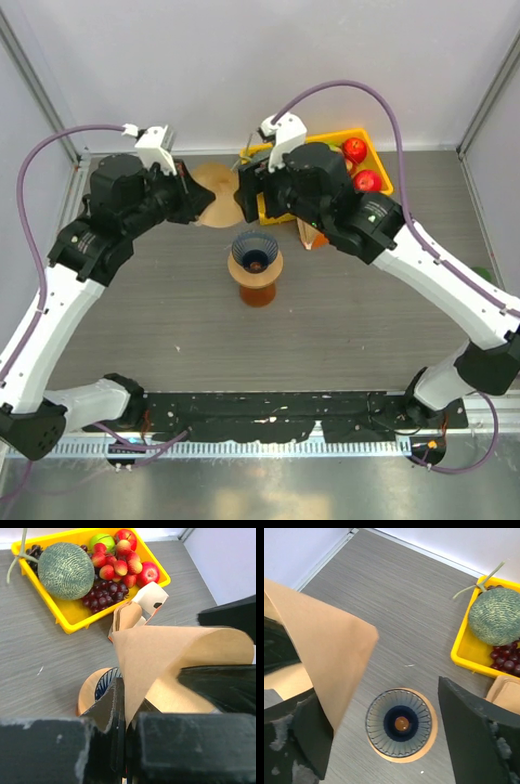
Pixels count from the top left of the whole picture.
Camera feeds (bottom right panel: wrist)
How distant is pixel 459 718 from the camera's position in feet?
0.339

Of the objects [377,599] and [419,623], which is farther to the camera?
[377,599]

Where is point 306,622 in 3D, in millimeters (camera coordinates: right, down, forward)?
(-45, -18, 110)

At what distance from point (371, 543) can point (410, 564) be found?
16.5 centimetres

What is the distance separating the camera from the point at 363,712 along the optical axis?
501mm

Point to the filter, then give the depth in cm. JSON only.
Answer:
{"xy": [313, 634], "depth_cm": 11.1}

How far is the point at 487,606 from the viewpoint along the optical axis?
15.88 inches

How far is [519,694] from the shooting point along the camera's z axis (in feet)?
1.304

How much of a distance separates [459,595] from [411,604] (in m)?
0.137

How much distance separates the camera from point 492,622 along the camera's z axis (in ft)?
1.323

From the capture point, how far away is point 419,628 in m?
0.562

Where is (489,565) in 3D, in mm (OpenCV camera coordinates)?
(274, -251, 576)

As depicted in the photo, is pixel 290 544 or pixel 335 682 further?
pixel 290 544

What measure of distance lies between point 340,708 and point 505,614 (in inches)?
14.79

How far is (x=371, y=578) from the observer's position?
64.2 centimetres

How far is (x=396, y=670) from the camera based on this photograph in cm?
52.8

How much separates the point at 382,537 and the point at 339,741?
643mm

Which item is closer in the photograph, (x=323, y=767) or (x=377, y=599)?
(x=323, y=767)
